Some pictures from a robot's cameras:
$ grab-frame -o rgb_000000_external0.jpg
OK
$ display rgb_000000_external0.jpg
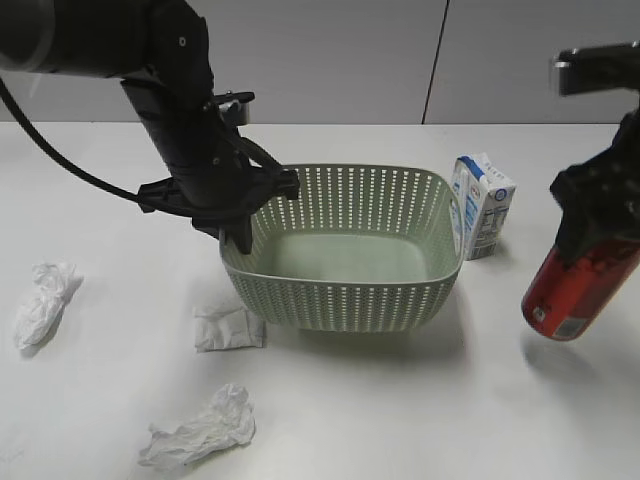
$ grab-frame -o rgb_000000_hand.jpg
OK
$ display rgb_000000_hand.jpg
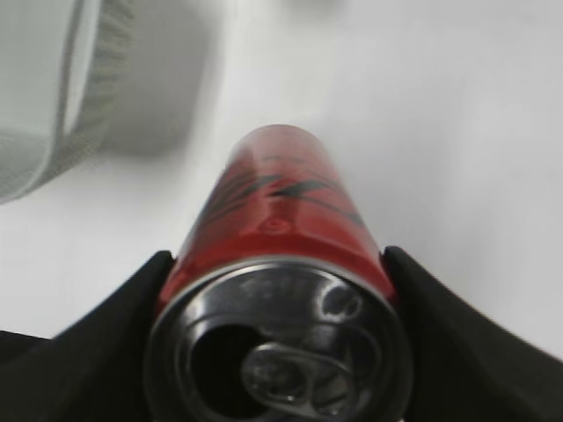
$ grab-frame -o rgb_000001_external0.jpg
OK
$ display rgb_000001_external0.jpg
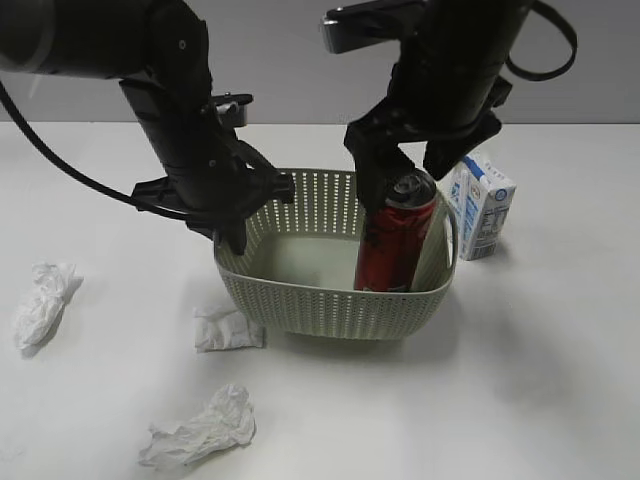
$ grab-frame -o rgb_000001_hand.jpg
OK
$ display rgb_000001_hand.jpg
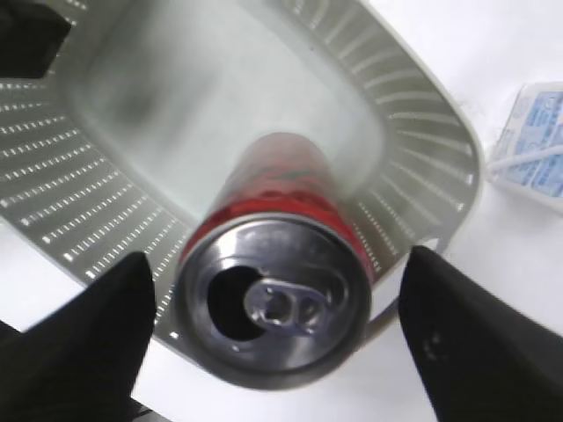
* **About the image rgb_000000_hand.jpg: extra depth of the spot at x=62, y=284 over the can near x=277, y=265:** 0.25 m.
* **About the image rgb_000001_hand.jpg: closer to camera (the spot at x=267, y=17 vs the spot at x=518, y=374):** The spot at x=518, y=374.
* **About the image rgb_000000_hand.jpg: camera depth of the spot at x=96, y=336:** 0.08 m.
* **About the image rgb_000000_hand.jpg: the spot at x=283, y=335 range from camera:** 0.08 m.
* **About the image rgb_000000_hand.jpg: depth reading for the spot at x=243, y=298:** 0.08 m.
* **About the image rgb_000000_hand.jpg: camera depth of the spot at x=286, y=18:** 0.30 m.
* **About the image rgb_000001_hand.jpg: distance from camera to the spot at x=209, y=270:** 0.09 m.
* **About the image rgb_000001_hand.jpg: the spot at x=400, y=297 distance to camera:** 0.12 m.
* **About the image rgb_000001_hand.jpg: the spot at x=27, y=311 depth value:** 0.32 m.
